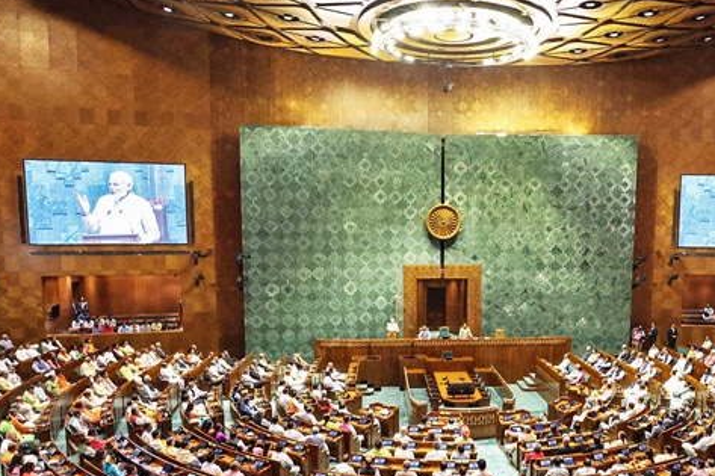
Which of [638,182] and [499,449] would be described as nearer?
[499,449]

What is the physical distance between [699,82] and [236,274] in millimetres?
18650

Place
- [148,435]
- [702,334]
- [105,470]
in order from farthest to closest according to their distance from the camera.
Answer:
[702,334]
[148,435]
[105,470]

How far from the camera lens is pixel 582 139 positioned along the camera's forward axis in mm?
23739

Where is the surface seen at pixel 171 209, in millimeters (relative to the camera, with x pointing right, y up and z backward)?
(-6188, 840, -23942)

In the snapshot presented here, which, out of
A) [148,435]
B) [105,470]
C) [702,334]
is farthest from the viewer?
[702,334]

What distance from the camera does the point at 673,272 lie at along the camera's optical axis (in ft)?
76.7

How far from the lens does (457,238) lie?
24.3 meters

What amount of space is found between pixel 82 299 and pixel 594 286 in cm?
1939

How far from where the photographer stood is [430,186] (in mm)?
24396

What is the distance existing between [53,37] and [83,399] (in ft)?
42.4

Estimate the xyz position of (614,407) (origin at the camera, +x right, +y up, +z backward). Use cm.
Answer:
(615, -403, -1457)

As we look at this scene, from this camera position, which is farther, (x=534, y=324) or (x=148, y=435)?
(x=534, y=324)

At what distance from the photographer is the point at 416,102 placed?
2607 centimetres

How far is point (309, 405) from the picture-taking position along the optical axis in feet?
51.5

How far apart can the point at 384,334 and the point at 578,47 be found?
12.3 metres

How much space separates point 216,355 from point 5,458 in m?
10.8

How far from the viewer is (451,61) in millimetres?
23795

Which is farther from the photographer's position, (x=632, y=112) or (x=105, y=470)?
(x=632, y=112)

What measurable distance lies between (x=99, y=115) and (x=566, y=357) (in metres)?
17.1

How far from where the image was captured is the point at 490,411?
15094mm

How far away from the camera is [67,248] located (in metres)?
23.2

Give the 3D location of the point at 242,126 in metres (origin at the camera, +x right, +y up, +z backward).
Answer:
(-3.81, 3.75, -24.33)
